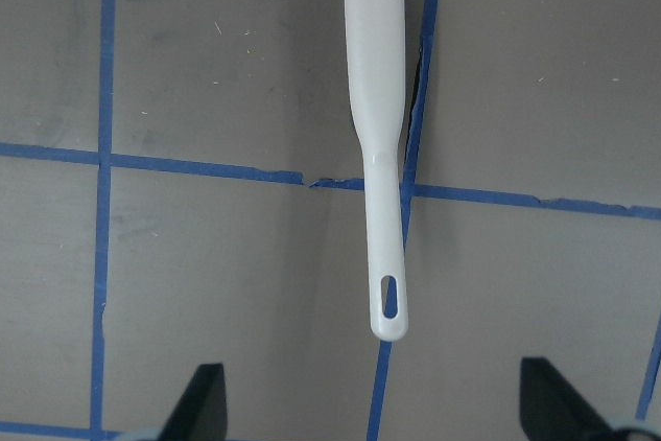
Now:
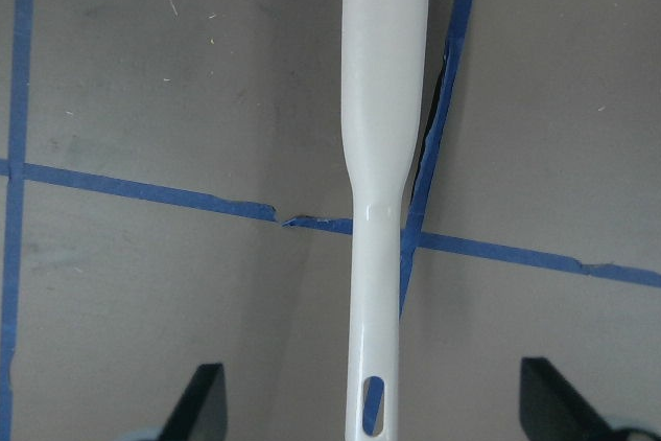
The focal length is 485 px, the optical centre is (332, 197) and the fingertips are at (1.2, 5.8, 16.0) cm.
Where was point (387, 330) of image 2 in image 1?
[395, 244]
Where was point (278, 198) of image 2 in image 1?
[304, 166]
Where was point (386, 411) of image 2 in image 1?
[399, 300]
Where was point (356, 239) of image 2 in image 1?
[367, 181]
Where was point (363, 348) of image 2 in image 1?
[379, 257]
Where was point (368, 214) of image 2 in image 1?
[374, 161]
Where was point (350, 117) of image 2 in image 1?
[355, 88]
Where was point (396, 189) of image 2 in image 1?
[393, 141]
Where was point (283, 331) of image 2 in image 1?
[315, 271]
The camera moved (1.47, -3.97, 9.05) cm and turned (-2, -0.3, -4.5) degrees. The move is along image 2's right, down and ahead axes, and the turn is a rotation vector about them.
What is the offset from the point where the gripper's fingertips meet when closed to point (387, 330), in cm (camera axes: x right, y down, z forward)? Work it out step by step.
In image 1: (395, 244)
Lens distortion: small
Corrected for the turn = (395, 244) rotated by (2, 0.3, 4.5) degrees = (394, 232)
Disparity in y = 232 - 330 = -98 px
Pixels from centre = 232 - 197 = 35 px
Depth = (focal length · move down - pixels from centre · move ahead) / disparity = (485 · (-3.97) - 35 · 9.05) / (-98) = (-1925.45 - 316.75) / (-98) = -2242.2 / (-98) = 22.9 cm
Right of the camera = (x - centre x) · depth / focal length = (387 - 332) · 22.9 / 485 = 2.6 cm
Down from the camera = (y - centre y) · depth / focal length = (330 - 197) · 22.9 / 485 = 6.3 cm
From the fingertips = (right, down, depth) - fingertips = (2.6, 6.3, 22.9) - (1.2, 5.8, 16.0) = (1.4, 0.5, 6.9) cm
Between the fingers? no
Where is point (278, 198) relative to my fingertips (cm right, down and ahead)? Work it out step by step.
In image 1: (304, 166)
Lens distortion: small
Corrected for the turn = (304, 166) rotated by (2, 0.3, 4.5) degrees = (310, 147)
Disparity in y = 147 - 198 = -51 px
Pixels from centre = 147 - 197 = -50 px
Depth = (focal length · move down - pixels from centre · move ahead) / disparity = (485 · (-3.97) - (-50) · 9.05) / (-51) = (-1925.45 - (-452.5)) / (-51) = -1472.95 / (-51) = 28.9 cm
Right of the camera = (x - centre x) · depth / focal length = (278 - 332) · 28.9 / 485 = -3.2 cm
Down from the camera = (y - centre y) · depth / focal length = (198 - 197) · 28.9 / 485 = 0.1 cm
From the fingertips = (right, down, depth) - fingertips = (-3.2, 0.1, 28.9) - (1.2, 5.8, 16.0) = (-4.4, -5.7, 12.9) cm
Between the fingers? no
